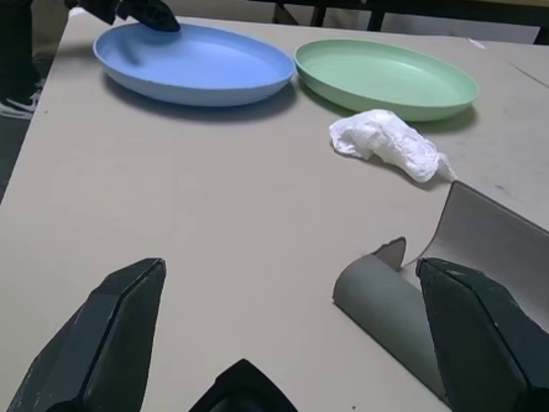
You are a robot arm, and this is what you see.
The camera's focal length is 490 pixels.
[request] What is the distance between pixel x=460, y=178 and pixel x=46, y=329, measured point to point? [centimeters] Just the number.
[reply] 32.4
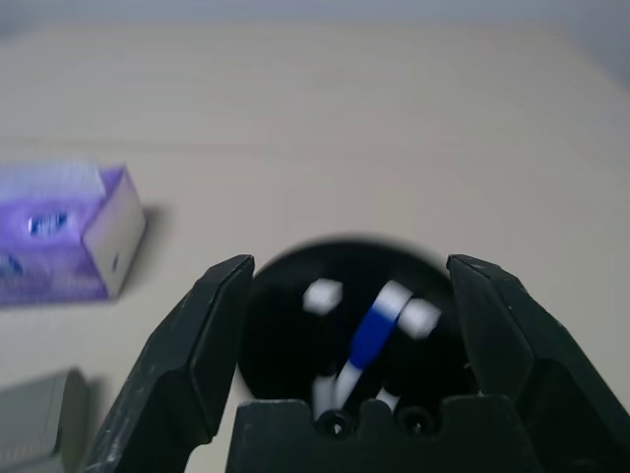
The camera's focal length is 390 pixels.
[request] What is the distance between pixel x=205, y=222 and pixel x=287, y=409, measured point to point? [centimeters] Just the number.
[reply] 31.0
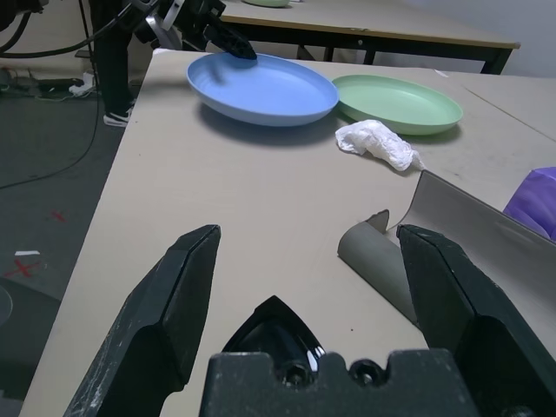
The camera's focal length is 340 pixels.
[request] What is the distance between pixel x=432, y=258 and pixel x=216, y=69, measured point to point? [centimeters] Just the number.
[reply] 44.4
